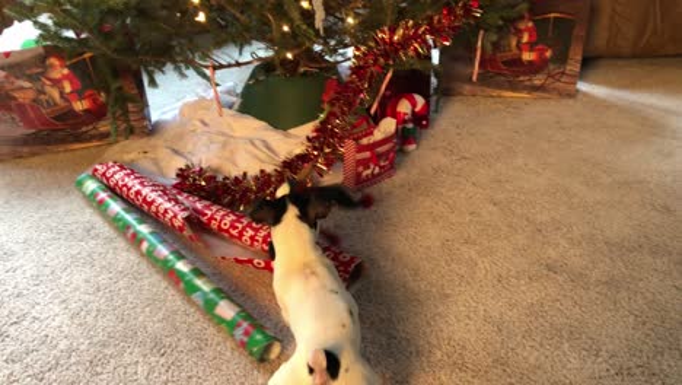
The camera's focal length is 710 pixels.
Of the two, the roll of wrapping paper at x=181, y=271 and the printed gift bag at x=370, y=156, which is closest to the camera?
roll of wrapping paper
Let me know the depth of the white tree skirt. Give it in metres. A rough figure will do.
2.3
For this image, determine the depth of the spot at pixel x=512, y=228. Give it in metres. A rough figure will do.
1.9
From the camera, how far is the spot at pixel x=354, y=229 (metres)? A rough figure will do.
2.0
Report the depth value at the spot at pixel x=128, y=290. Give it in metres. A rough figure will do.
1.8
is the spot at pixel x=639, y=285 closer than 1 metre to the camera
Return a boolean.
false
